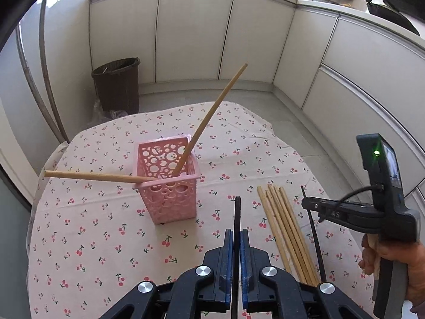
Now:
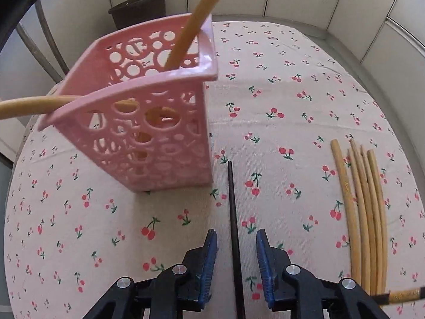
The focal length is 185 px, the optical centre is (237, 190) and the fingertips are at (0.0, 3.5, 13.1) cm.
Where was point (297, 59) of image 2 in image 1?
[238, 135]
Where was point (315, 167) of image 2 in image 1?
[249, 203]
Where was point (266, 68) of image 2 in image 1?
[218, 147]
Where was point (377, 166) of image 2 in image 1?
[287, 196]
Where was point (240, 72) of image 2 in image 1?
[203, 152]
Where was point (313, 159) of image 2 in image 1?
[247, 199]
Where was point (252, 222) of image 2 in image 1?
[218, 232]
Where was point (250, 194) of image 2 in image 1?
[215, 220]
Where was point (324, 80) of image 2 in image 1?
[255, 148]
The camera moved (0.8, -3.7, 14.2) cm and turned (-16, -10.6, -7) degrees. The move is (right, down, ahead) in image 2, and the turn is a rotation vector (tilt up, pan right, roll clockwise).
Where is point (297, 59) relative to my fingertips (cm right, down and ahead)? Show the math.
Match in image 1: (238, 135)
Lens distortion: too large to triangulate
Depth ≈ 20.1 cm
Right of the camera ≈ 8.3 cm
Down from the camera ≈ -18.2 cm
From the fingertips = (right, down, depth) - fingertips = (8.3, -18.2, 20.1) - (0.0, 3.5, 13.1) = (8.3, -21.7, 7.0) cm
Between the fingers? no
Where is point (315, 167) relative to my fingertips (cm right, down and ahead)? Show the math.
Match in image 1: (249, 203)
Lens distortion: too large to triangulate
Depth ≈ 15.3 cm
Right of the camera ≈ 6.9 cm
Down from the camera ≈ -2.0 cm
From the fingertips = (right, down, depth) - fingertips = (6.9, -2.0, 15.3) - (0.0, 3.5, 13.1) = (6.9, -5.5, 2.2) cm
Between the fingers? no
